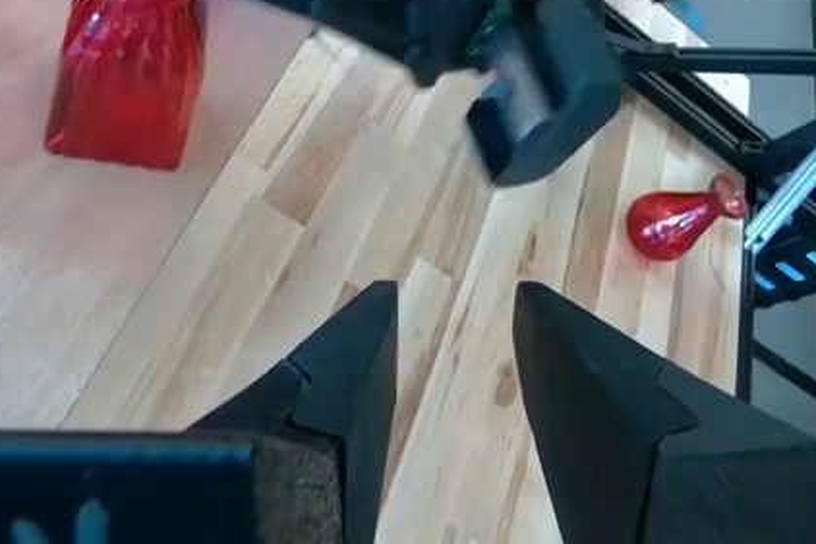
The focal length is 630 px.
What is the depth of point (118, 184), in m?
0.26
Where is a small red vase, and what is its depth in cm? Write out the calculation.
Pixel: (671, 215)
Edges: (635, 243), (731, 182)
Apparent span = sqrt((731 - 635)^2 + (243 - 182)^2) = 114 px
True span: about 10.2 cm
Distance = focal length * true span / apparent span = 630 * 10.2 / 114 = 56.4 cm
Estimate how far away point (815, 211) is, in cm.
78.4
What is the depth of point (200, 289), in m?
0.40
